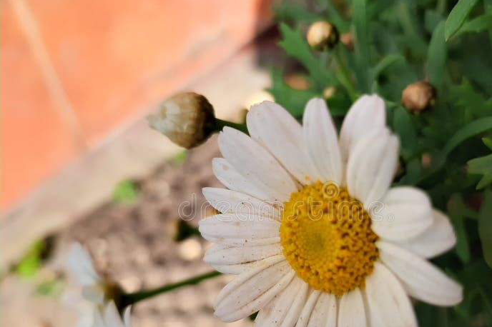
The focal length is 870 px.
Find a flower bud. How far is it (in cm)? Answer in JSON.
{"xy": [184, 119], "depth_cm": 14.2}
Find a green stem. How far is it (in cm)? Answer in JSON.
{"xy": [164, 289], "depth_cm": 15.8}
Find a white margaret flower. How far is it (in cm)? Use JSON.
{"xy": [324, 243], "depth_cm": 13.3}
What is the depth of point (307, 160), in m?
0.13
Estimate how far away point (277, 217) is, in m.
0.14
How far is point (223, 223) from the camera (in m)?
0.13
